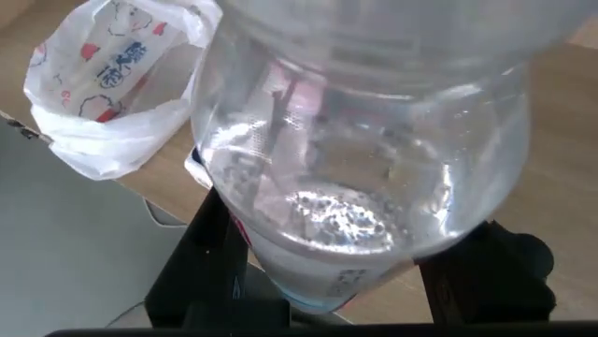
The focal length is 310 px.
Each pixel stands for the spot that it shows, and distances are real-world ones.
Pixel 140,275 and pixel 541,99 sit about 47 inches from each other.
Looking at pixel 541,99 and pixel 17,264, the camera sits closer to pixel 541,99.
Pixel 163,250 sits 43 inches from the camera.
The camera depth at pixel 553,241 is 13 inches.
